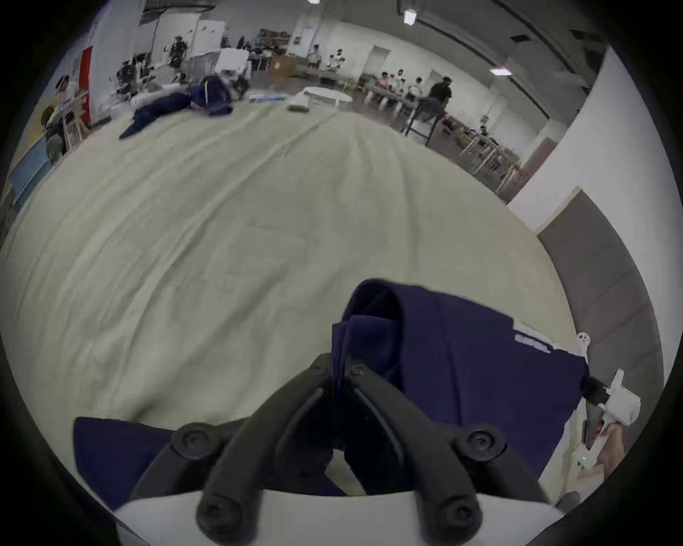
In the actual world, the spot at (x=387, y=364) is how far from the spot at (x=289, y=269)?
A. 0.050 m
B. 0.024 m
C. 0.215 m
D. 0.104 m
D. 0.104 m
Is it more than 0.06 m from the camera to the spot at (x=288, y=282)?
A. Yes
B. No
A. Yes
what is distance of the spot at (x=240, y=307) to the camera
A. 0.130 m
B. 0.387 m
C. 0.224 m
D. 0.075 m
A. 0.130 m
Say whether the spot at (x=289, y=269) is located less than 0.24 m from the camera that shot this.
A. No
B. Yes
B. Yes
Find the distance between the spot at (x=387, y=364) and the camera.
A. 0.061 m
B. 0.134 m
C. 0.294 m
B. 0.134 m
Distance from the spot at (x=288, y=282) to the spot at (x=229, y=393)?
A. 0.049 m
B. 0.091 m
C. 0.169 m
B. 0.091 m
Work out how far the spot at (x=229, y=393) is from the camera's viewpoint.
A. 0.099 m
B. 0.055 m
A. 0.099 m
